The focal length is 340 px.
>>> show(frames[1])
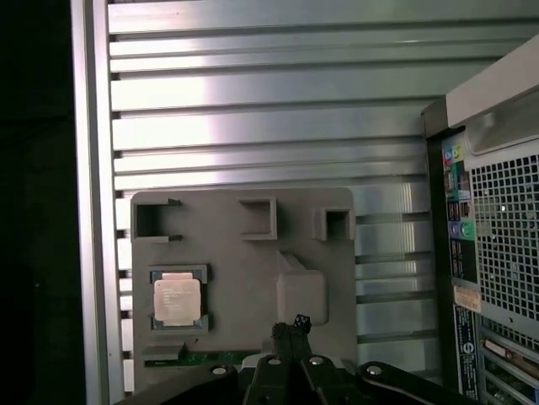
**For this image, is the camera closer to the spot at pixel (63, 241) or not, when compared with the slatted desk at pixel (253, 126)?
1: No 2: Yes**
1: No

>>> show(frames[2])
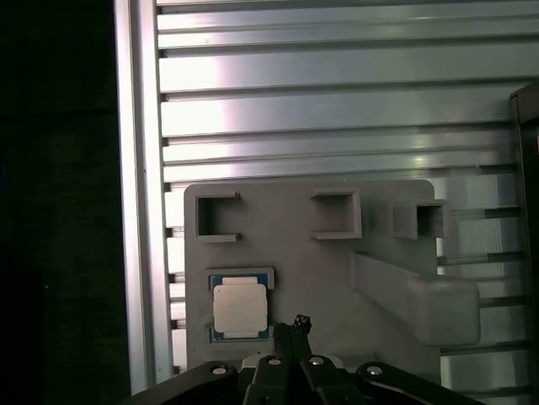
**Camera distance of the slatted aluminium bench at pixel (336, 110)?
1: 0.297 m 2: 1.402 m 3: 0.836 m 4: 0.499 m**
1: 0.297 m

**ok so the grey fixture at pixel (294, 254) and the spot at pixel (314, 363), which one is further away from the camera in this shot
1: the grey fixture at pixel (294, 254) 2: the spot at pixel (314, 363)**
1: the grey fixture at pixel (294, 254)

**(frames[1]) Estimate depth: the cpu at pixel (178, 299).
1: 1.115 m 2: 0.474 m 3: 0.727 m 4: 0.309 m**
4: 0.309 m

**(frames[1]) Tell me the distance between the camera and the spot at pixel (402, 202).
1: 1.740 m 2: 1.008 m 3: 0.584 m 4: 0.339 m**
4: 0.339 m

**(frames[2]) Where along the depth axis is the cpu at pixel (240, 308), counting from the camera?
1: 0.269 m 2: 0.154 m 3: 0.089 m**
1: 0.269 m

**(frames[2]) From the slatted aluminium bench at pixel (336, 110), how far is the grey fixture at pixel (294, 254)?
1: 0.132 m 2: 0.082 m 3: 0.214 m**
1: 0.132 m

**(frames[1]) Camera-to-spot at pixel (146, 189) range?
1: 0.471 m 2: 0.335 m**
2: 0.335 m

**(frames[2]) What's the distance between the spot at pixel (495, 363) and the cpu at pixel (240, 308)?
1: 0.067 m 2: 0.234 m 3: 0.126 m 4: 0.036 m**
2: 0.234 m

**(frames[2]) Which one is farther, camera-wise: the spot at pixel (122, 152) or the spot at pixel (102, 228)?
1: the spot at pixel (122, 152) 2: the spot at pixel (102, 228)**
2: the spot at pixel (102, 228)

